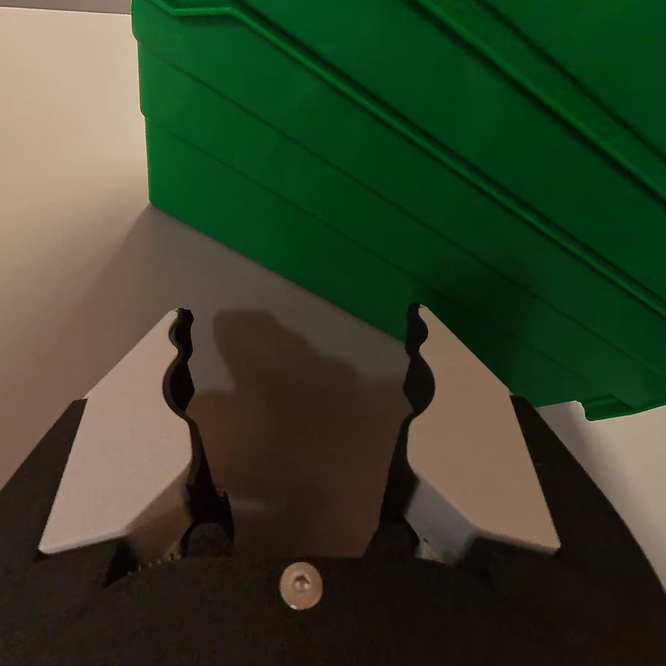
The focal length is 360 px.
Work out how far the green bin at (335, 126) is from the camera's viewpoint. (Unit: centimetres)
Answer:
11.6
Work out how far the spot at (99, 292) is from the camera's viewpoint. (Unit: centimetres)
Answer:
14.6
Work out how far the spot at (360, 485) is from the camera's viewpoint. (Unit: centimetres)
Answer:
16.7
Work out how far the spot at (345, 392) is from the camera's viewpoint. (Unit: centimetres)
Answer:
18.6
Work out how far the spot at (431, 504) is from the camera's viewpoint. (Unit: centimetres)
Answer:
6.7
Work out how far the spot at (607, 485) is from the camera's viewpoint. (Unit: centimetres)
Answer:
25.7
